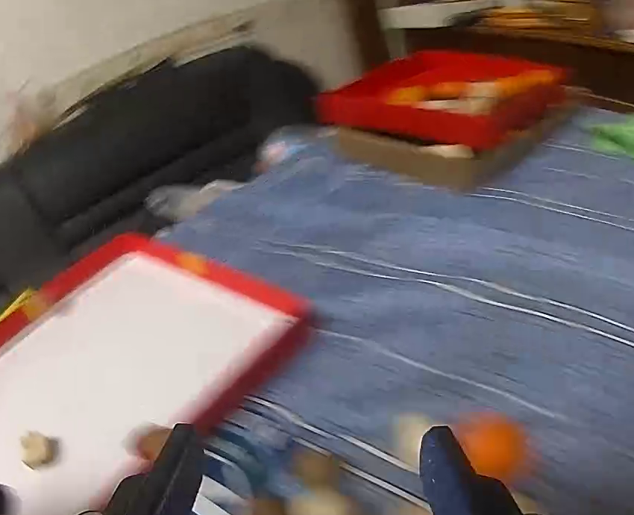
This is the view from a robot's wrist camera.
- camera to the surface at (468, 248) distance pls
Use cm. Format: JSON
- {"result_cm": 35.5}
- camera to the surface at (139, 48) distance pls
Use cm. Format: JSON
- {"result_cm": 127.7}
- camera to the surface at (526, 184) distance pls
Use cm. Format: JSON
- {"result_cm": 42.2}
- camera to the surface at (322, 158) distance pls
Use cm. Format: JSON
- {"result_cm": 58.1}
- camera to the surface at (402, 357) distance pls
Use cm. Format: JSON
- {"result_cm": 27.8}
